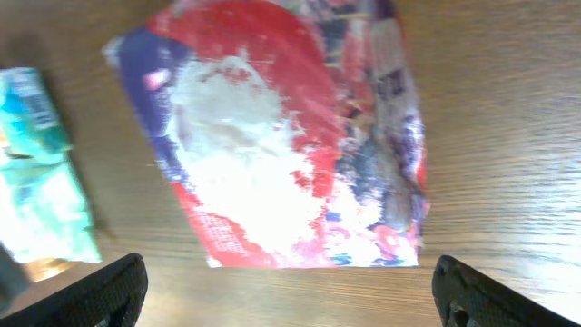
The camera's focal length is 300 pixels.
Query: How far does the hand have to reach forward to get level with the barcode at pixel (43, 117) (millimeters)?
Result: 171 millimeters
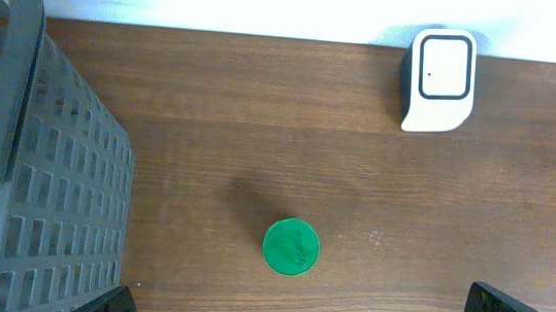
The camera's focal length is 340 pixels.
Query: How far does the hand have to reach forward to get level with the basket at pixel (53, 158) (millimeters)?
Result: 166 millimeters
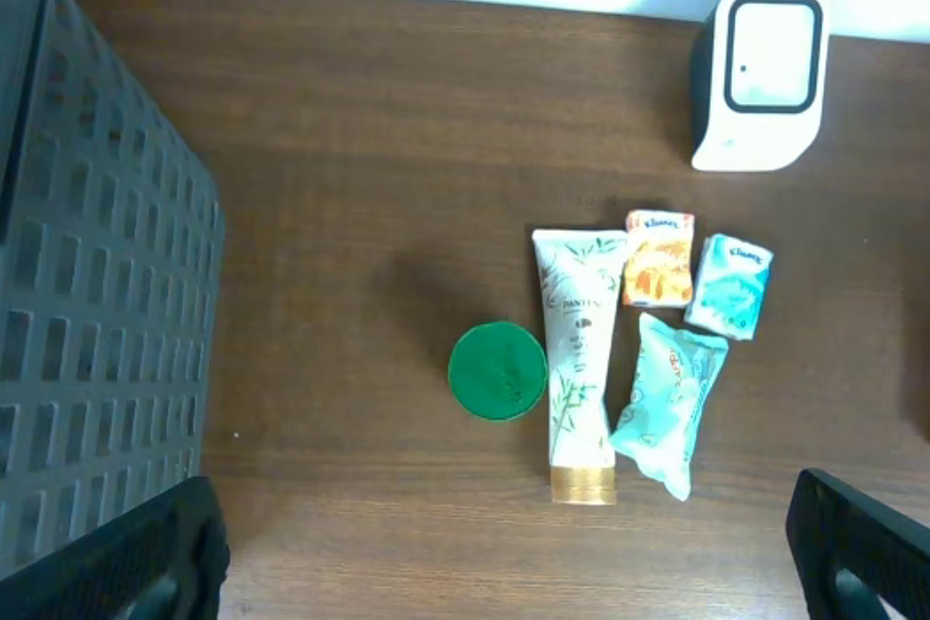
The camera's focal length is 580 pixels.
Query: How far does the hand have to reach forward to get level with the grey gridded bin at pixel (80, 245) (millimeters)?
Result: 177 millimeters
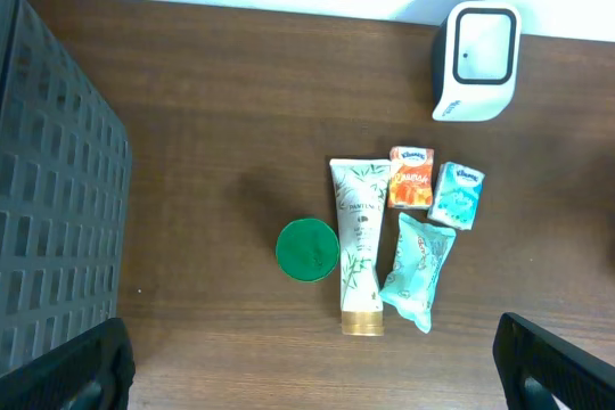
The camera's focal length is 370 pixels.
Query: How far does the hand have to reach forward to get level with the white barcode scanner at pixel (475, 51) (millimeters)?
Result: 401 millimeters
